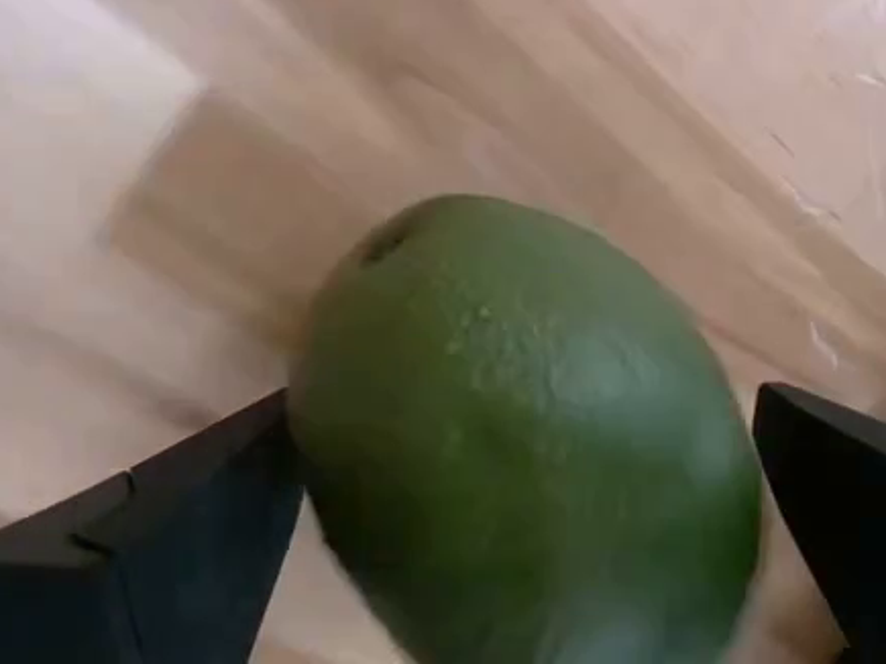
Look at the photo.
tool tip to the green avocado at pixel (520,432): 3.7 centimeters
